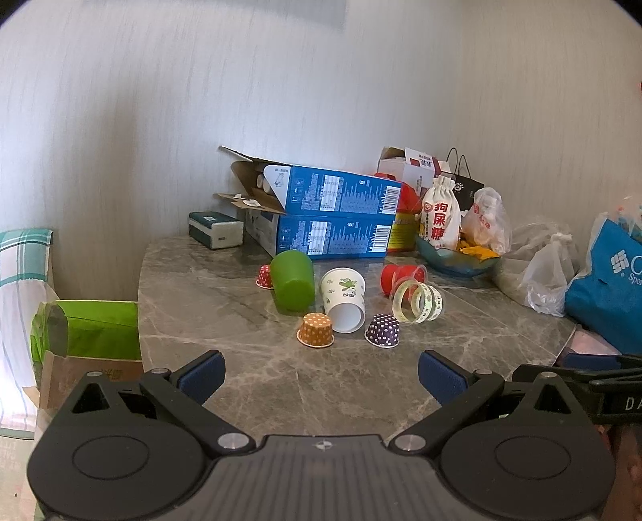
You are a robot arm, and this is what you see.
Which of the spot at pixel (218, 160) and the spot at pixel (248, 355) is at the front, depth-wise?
The spot at pixel (248, 355).

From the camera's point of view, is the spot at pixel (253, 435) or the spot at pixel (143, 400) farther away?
The spot at pixel (253, 435).

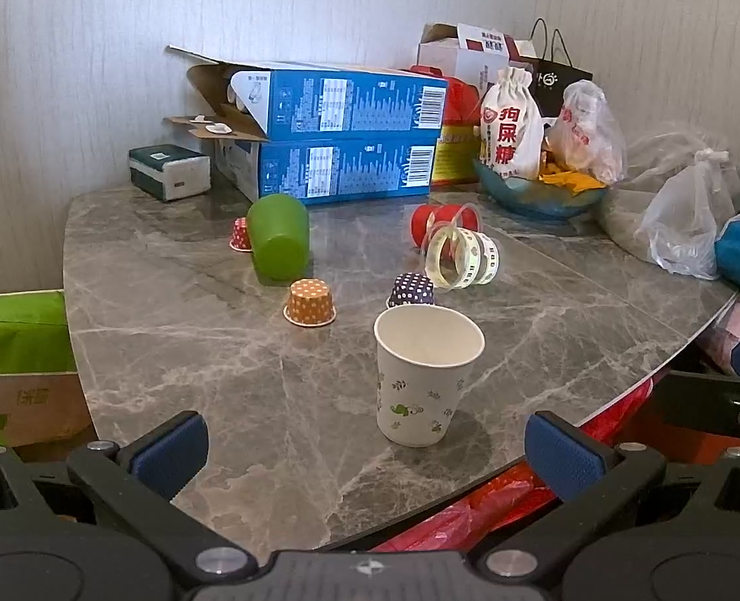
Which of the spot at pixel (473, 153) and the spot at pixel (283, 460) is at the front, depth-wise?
The spot at pixel (283, 460).

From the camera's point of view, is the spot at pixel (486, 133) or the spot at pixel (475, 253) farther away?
The spot at pixel (486, 133).

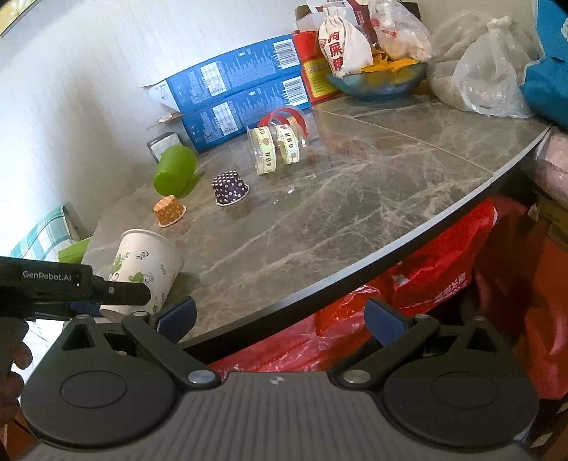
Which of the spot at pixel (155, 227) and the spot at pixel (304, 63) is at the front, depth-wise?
The spot at pixel (155, 227).

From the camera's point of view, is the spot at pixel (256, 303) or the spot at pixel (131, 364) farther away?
The spot at pixel (256, 303).

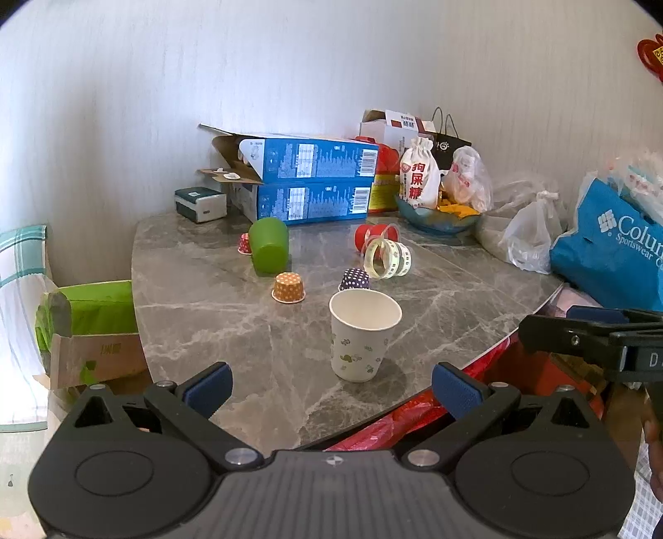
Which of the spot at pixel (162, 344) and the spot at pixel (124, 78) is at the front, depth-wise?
The spot at pixel (162, 344).

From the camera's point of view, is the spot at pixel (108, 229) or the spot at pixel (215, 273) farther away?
The spot at pixel (108, 229).

